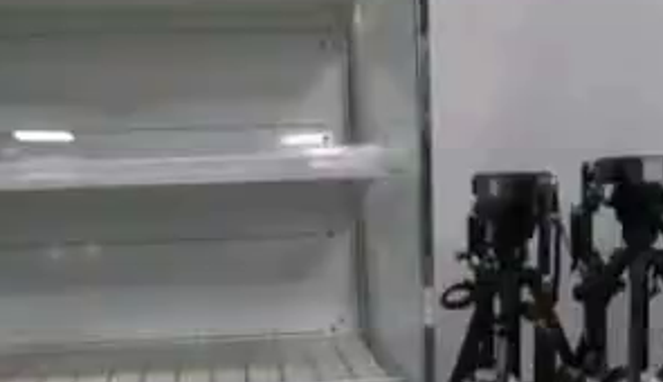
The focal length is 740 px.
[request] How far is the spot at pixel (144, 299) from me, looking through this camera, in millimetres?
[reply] The depth is 1478 mm.
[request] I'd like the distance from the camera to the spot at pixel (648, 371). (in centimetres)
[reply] Maybe 147 cm.
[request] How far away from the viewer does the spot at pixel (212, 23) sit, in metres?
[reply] Its depth is about 1.55 m.
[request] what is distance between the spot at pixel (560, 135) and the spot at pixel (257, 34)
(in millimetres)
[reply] Just about 794 mm.
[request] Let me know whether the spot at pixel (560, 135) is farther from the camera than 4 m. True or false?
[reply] false
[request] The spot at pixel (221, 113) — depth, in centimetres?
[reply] Close to 157 cm.
